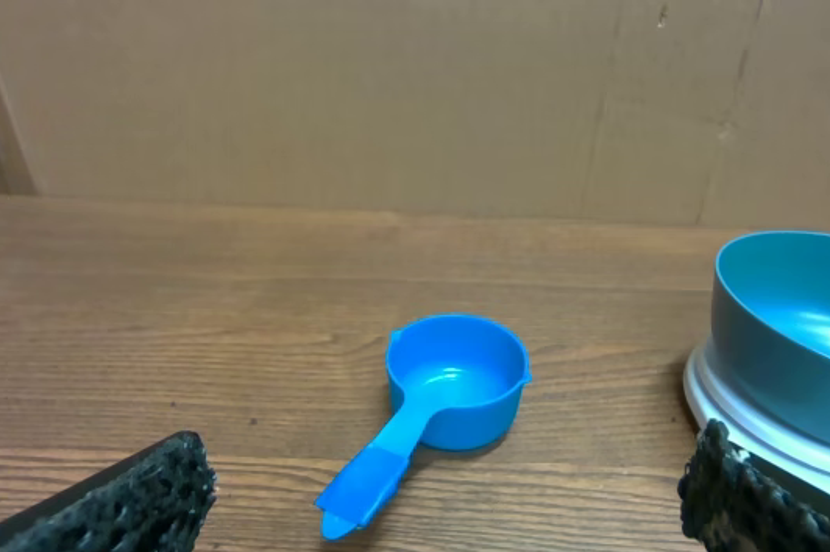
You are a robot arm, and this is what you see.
* **fingertip distance (the small blue scoop near (459, 365)):** 10.2 inches
